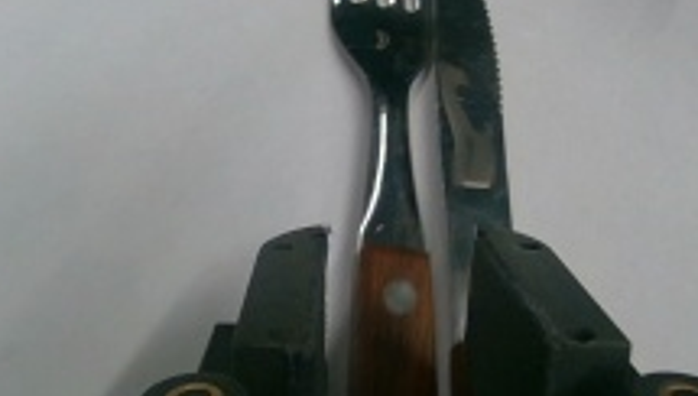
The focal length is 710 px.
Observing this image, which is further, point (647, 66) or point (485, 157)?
point (647, 66)

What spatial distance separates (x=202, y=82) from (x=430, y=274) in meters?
0.07

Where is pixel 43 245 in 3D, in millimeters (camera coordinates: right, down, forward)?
(-54, 8, 122)

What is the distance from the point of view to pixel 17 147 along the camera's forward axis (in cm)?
13.1

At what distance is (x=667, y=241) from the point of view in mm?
148

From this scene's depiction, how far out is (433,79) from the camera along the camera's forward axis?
15.7cm

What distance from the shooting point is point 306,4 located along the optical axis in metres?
0.16

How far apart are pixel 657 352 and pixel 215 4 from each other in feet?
0.38

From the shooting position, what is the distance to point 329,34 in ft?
0.52

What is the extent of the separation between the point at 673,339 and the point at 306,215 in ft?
0.25

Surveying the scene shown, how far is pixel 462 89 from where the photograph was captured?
0.505 ft

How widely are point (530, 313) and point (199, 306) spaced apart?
2.56 inches

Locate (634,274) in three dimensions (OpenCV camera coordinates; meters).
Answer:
(0.058, 0.016, 0.143)

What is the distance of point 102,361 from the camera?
114 millimetres

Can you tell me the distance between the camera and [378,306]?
0.10 metres

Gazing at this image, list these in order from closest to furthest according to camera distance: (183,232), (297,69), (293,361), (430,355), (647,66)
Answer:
(293,361) → (430,355) → (183,232) → (297,69) → (647,66)

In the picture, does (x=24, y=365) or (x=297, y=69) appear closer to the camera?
(x=24, y=365)

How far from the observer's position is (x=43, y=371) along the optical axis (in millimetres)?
111

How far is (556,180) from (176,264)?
8.1cm

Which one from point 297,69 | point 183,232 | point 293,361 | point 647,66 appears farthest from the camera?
point 647,66

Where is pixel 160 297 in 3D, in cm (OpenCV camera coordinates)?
(-3.3, 1.7, 12.2)

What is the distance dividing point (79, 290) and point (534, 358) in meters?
0.08

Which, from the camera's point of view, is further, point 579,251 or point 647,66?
point 647,66
